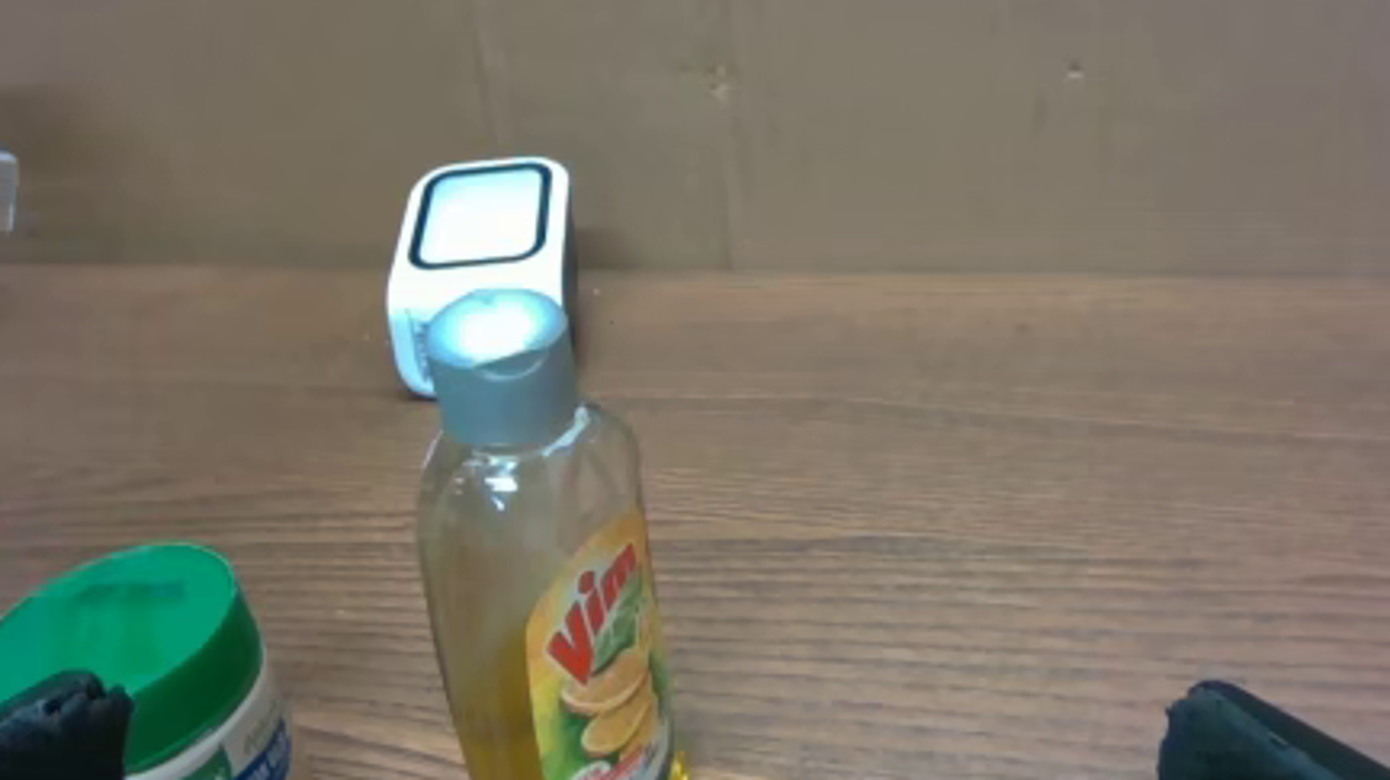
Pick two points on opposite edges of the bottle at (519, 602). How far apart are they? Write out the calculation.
Real size ≈ 5.2 cm
Edges: (432, 616), (654, 581)
Apparent size = √((654 - 432)² + (616 - 581)²) = 225 px
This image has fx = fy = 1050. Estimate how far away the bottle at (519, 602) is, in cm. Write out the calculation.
Depth = focal length × real size / apparent size = 1050 × 5.2 / 225 = 24.3 cm
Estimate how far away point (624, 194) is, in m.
0.647
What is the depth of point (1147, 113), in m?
0.540
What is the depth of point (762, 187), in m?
0.619
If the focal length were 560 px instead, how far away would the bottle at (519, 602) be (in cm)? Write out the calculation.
Depth = focal length × real size / apparent size = 560 × 5.2 / 225 = 12.9 cm
